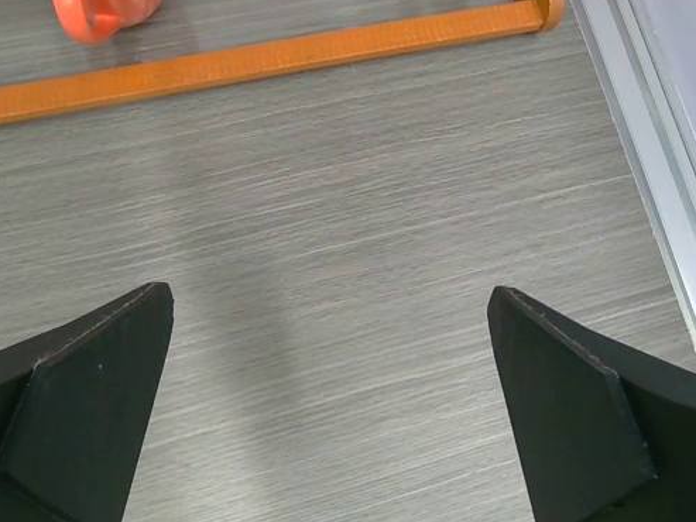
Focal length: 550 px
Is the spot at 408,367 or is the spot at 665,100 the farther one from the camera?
the spot at 665,100
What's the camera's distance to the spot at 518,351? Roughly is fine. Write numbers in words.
thirteen centimetres
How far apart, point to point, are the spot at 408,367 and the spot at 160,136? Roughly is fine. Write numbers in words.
twenty-one centimetres
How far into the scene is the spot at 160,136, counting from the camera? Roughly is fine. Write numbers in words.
thirty-five centimetres
